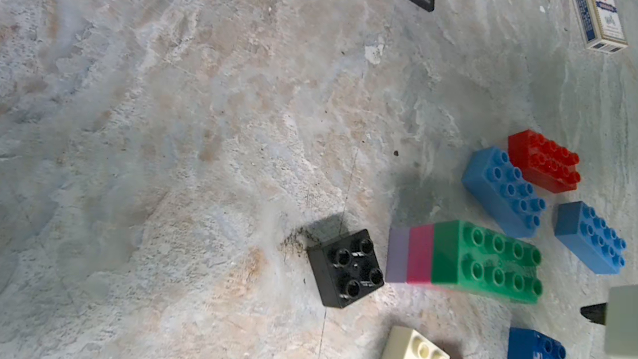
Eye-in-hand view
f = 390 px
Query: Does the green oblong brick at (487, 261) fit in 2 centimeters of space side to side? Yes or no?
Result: no
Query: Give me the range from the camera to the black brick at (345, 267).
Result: approximately 20.6 centimeters
